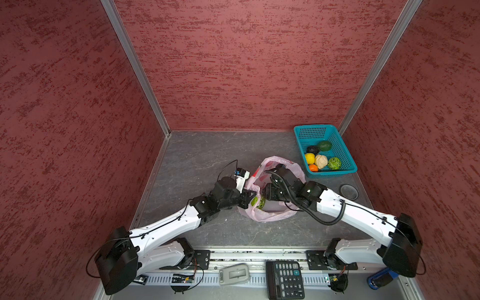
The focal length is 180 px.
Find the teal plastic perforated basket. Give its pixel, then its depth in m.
(323, 150), 1.114 m
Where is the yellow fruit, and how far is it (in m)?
(310, 158), 1.028 m
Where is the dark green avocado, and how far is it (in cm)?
(324, 145), 109.5 cm
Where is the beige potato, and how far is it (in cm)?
(321, 161), 101.7 cm
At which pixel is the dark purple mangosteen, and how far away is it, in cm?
(312, 149), 108.3 cm
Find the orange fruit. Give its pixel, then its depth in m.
(312, 167), 0.992 m
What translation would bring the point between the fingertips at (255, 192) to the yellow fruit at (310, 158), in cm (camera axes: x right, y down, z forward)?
32.9, -13.4, 25.6
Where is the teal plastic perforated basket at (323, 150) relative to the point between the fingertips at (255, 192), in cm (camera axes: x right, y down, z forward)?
44.0, -17.6, 34.2
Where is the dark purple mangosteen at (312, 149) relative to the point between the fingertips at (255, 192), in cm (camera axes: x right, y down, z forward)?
35.7, -18.3, 31.1
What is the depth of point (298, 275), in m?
0.706
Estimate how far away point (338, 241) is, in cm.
66.4
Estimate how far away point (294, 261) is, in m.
0.761
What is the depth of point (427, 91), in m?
0.680
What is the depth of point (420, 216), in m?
0.699
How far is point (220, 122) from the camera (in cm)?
121.6
